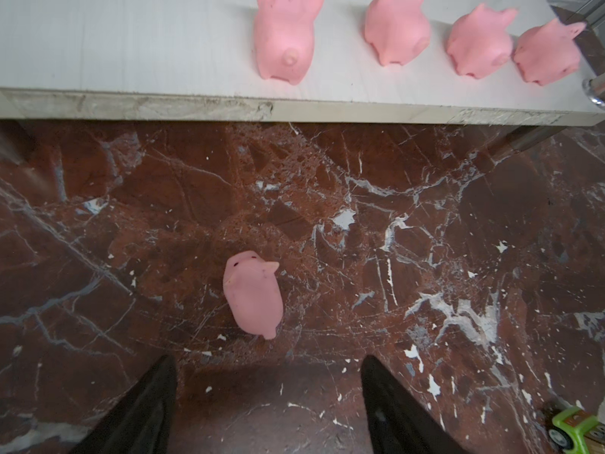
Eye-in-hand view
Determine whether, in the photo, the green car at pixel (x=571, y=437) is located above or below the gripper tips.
The green car at pixel (x=571, y=437) appears below the gripper tips in the photo.

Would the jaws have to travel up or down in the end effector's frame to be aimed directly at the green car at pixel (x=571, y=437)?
In the tool frame, the vertical direction toward the green car at pixel (x=571, y=437) is down.

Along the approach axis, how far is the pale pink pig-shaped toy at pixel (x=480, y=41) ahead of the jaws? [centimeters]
Something like 13.8 cm.

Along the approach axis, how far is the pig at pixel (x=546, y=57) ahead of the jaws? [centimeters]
Something like 15.9 cm.

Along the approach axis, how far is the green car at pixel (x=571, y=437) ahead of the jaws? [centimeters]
Something like 3.1 cm.

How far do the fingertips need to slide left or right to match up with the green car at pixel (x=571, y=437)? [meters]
From here, 0.207 m to the right.

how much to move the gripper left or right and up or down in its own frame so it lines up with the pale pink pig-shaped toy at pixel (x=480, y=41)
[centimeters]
It's 14.1 cm to the right and 11.4 cm up.

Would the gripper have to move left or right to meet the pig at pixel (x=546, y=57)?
Right, judging by the image.

